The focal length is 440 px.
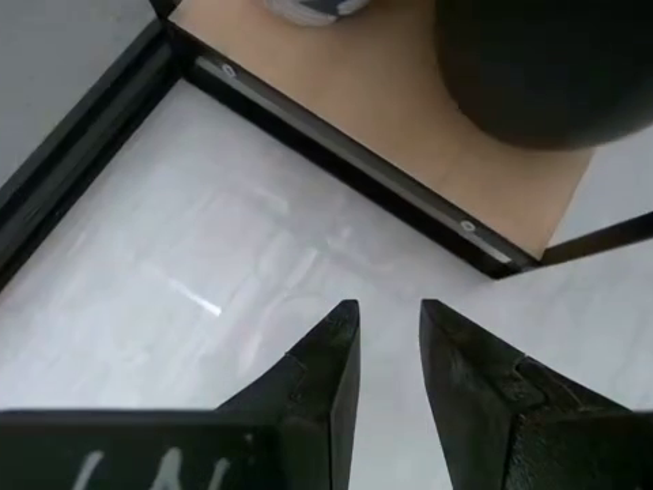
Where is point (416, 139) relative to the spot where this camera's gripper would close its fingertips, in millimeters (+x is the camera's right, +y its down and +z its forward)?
(23, -67, 85)

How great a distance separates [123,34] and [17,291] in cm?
13.5

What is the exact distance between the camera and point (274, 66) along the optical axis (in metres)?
0.196

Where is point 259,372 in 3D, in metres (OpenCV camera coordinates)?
(-0.032, 0.061, 0.212)

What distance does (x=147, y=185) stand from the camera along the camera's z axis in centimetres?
22.6

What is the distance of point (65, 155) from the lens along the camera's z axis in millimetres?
213

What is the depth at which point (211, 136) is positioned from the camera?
234mm

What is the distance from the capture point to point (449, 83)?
0.632 ft

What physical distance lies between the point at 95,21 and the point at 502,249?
9.12 inches

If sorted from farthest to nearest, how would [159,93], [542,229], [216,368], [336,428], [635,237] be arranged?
1. [159,93]
2. [216,368]
3. [542,229]
4. [635,237]
5. [336,428]

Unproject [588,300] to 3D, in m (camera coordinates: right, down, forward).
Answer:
(0.144, 0.030, 0.233)

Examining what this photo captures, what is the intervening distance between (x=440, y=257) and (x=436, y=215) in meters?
0.033

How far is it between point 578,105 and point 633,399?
173 millimetres

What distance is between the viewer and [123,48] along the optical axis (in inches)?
8.83

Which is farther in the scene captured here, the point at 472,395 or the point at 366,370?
the point at 366,370

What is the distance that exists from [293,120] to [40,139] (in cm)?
11.8

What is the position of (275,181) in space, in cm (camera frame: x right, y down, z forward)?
(-2.6, -3.3, 23.2)

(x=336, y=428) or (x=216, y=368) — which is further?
(x=216, y=368)

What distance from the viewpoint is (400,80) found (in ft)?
0.650

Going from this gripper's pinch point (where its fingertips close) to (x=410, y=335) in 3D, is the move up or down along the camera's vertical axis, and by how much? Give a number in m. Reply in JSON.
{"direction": "down", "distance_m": 0.026}

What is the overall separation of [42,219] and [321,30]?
0.157m

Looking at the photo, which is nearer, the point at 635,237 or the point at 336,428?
the point at 336,428

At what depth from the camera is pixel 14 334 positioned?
0.678 ft

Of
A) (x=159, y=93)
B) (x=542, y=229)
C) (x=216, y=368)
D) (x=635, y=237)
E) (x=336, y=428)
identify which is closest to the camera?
(x=336, y=428)

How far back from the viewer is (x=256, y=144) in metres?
0.235

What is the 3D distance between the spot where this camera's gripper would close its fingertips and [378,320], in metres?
0.115

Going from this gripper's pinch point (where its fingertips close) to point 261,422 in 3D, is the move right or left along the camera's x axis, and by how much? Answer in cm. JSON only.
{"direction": "left", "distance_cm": 2.2}
